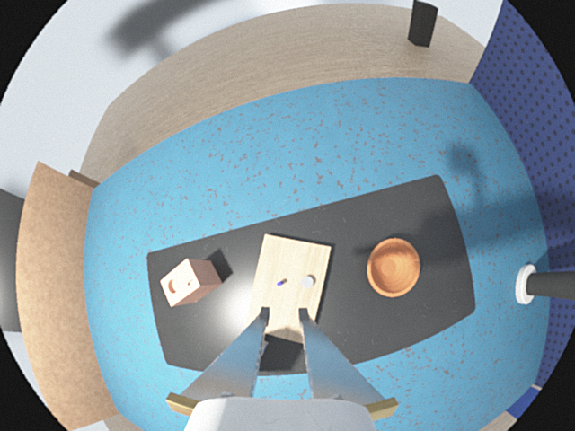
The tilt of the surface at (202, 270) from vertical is 0°.
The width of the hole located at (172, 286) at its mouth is 1.0 in.
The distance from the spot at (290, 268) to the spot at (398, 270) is 6.7 in.
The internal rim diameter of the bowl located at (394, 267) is 2.9 in.
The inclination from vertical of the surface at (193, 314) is 90°.
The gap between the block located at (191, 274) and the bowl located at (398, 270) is 9.4 in.
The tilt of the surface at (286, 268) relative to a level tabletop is 0°.
